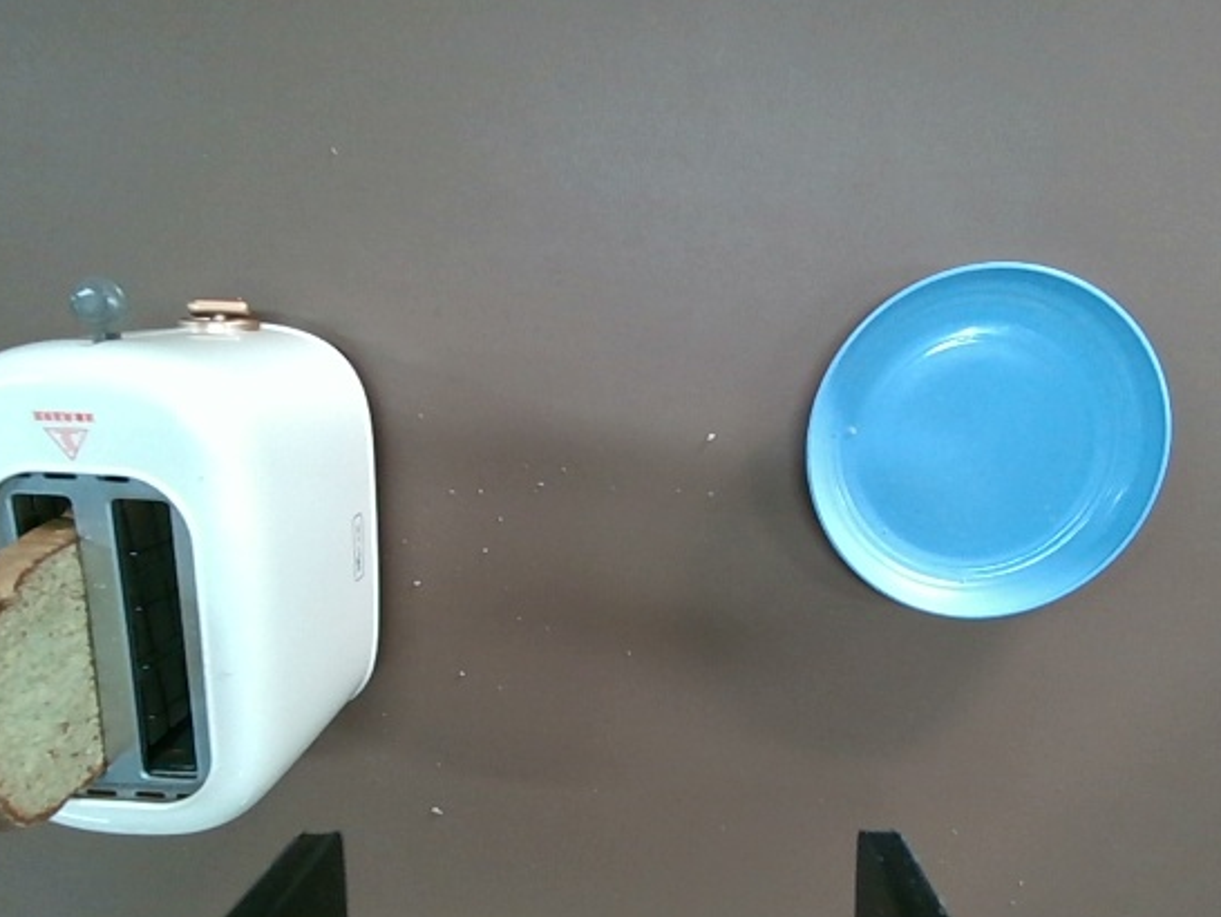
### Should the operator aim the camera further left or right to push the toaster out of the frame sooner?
Right.

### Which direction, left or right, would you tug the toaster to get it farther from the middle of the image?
Left.

